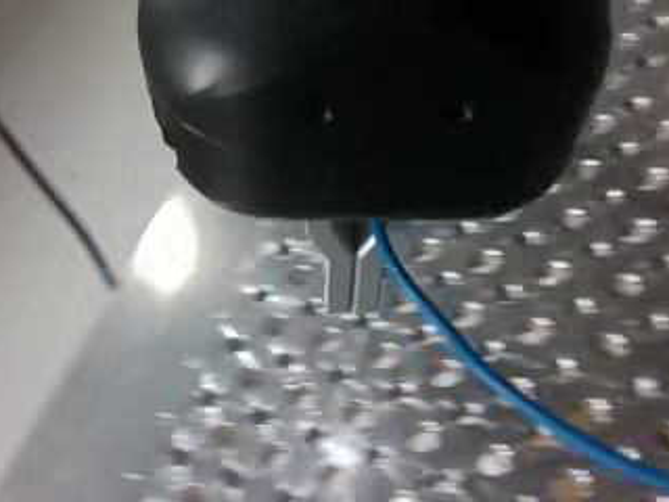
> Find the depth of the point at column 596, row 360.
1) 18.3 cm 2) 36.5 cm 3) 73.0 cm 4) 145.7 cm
1
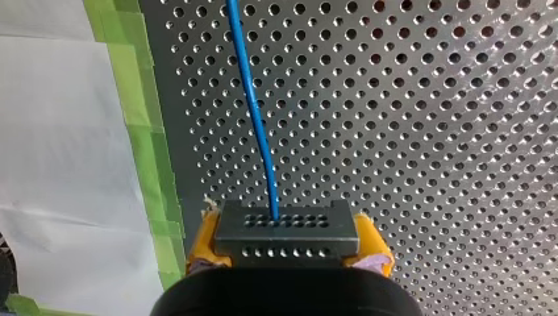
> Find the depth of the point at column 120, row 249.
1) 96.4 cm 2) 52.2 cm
2
